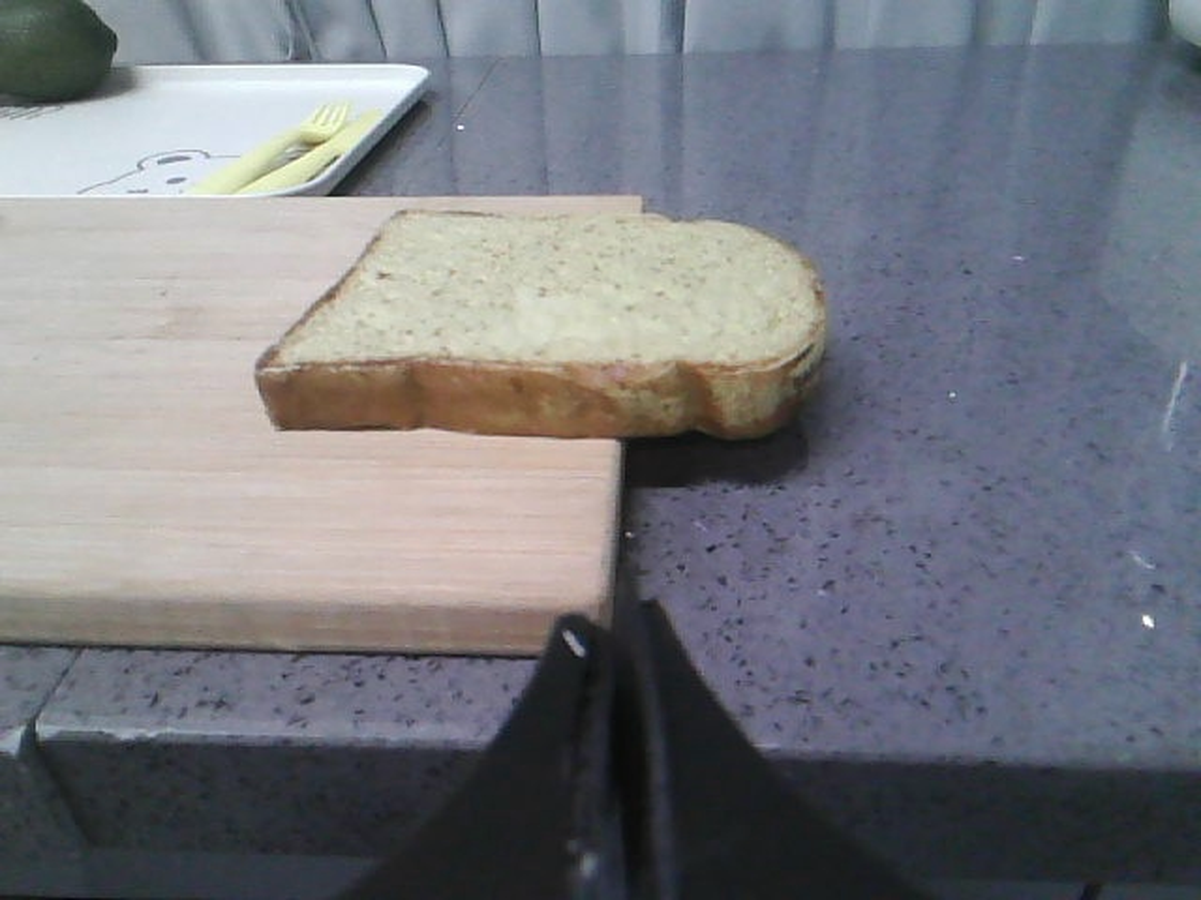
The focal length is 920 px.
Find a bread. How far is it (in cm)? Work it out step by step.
Location: (562, 321)
Edge pixels: (298, 322), (827, 327)
Size in the image = √((827 − 298)² + (327 − 322)²) = 529 px
Actual size ≈ 14.1 cm
Distance from the camera = focal length × actual size ÷ size in the image = 920 × 14.1 ÷ 529 = 24.5 cm
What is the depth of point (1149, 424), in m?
0.257
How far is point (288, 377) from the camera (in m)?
0.229
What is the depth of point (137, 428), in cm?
24.2
